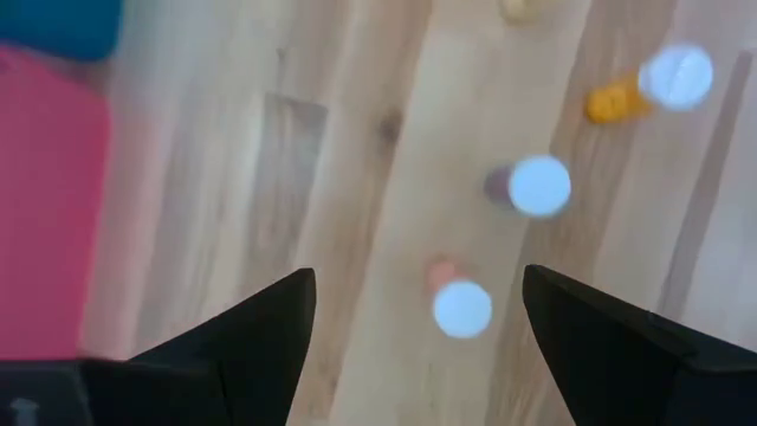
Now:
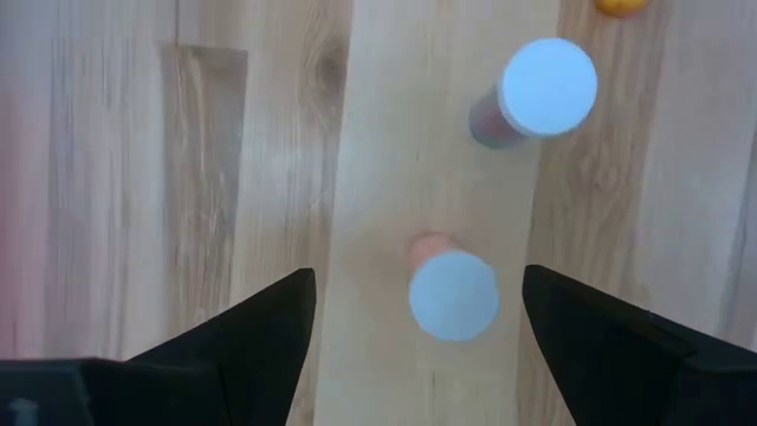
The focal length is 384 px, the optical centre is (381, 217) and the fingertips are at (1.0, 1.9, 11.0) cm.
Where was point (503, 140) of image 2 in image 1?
[506, 204]
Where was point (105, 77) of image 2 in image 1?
[220, 111]
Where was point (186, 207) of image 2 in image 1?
[266, 214]
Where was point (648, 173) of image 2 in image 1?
[607, 239]
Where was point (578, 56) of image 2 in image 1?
[559, 171]
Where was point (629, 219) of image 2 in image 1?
[589, 267]
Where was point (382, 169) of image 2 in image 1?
[416, 208]
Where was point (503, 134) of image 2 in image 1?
[507, 202]
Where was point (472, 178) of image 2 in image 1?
[480, 224]
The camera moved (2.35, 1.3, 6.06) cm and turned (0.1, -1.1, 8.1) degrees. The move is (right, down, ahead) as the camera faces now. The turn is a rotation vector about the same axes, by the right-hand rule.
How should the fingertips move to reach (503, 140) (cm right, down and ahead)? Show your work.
In image 1: (506, 204)
Lens distortion: small
Corrected for the turn = (506, 204) rotated by (-0.1, 1.1, -8.1) degrees = (511, 186)
Disparity in y = 186 - 140 = 46 px
Pixels from centre = 186 - 217 = -31 px
Depth = (focal length · move down - pixels from centre · move ahead) / disparity = (384 · 1.3 - (-31) · 6.06) / 46 = (499.2 - (-187.86)) / 46 = 687.06 / 46 = 14.9 cm
Right of the camera = (x - centre x) · depth / focal length = (503 - 381) · 14.9 / 384 = 4.7 cm
Down from the camera = (y - centre y) · depth / focal length = (140 - 217) · 14.9 / 384 = -3.0 cm
From the fingertips = (right, down, depth) - fingertips = (4.7, -3.0, 14.9) - (1.0, 1.9, 11.0) = (3.7, -4.9, 3.9) cm
Between the fingers? no
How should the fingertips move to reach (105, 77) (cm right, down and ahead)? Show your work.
In image 1: (220, 111)
Lens distortion: small
Corrected for the turn = (220, 111) rotated by (-0.1, 1.1, -8.1) degrees = (216, 136)
Disparity in x = 216 - 105 = 111 px
Pixels from centre = 216 - 381 = -165 px
Depth = (focal length · move right - pixels from centre · move ahead) / disparity = (384 · 2.35 - (-165) · 6.06) / 111 = (902.4 - (-999.9)) / 111 = 1902.3 / 111 = 17.1 cm
Right of the camera ≈ -12.5 cm
Down from the camera ≈ -6.3 cm
From the fingertips = (right, down, depth) - fingertips = (-12.5, -6.3, 17.1) - (1.0, 1.9, 11.0) = (-13.5, -8.2, 6.1) cm
Between the fingers? no
